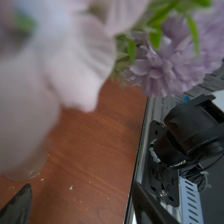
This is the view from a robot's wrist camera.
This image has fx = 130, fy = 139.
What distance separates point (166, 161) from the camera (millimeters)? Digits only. 313
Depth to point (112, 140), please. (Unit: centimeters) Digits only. 32.8
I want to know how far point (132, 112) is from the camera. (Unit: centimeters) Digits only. 42.0
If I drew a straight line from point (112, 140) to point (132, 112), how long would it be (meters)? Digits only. 0.128
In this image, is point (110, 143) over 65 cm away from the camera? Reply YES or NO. NO.
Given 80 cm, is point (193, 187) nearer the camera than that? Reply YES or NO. YES.
